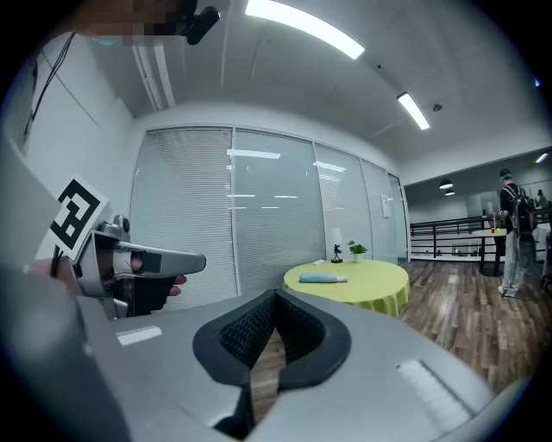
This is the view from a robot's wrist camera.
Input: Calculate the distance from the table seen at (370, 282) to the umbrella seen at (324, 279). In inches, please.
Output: I'd say 12.1 in.
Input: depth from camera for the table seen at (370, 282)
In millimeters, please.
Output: The table seen at (370, 282) sits about 692 mm away.
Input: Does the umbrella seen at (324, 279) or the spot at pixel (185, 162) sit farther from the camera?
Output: The spot at pixel (185, 162), by depth.
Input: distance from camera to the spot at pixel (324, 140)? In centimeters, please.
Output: Maybe 179.8 cm.
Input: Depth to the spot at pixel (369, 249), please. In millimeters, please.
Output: I'd estimate 1938 mm.
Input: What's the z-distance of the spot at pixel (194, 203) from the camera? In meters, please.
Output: Roughly 1.146 m from the viewpoint.
